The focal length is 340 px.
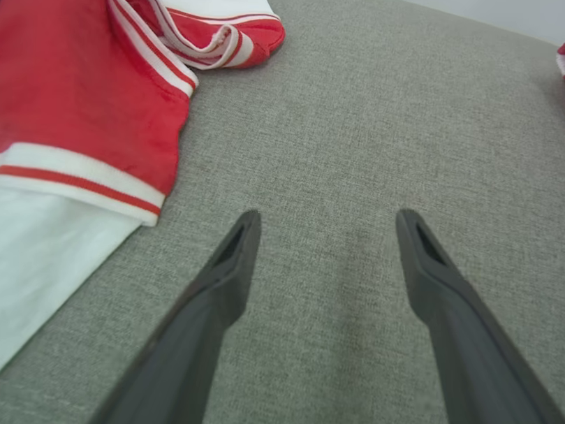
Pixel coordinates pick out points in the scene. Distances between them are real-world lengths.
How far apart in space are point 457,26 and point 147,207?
0.31m

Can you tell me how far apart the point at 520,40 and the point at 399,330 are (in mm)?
325

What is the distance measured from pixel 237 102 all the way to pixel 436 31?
0.676 ft

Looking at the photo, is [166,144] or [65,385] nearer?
[65,385]

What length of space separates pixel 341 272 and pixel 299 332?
0.098ft

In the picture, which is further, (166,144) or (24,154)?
(166,144)

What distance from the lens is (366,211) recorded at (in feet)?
0.51

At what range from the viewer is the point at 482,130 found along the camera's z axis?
188 mm

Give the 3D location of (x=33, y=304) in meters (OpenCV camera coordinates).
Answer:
(-0.088, 0.033, 0.127)

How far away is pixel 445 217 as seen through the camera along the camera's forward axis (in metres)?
0.15

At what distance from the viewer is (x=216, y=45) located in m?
0.19

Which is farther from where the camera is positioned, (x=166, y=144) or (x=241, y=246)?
(x=166, y=144)

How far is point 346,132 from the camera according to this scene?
18.2cm

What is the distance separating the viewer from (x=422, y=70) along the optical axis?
226 millimetres

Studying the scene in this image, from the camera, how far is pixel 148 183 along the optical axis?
14.5cm

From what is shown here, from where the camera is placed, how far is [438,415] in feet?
0.37

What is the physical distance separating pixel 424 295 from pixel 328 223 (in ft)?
0.25

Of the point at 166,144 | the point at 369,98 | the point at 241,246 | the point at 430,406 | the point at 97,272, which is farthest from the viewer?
the point at 369,98

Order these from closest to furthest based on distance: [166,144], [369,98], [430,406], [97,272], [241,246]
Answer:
[241,246] < [430,406] < [97,272] < [166,144] < [369,98]

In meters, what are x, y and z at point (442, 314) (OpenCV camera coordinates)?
(0.035, 0.023, 0.070)

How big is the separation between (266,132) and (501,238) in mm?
128

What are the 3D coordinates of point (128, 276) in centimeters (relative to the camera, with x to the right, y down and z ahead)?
(-5.9, 2.5, 13.8)

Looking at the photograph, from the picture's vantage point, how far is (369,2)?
0.31 metres
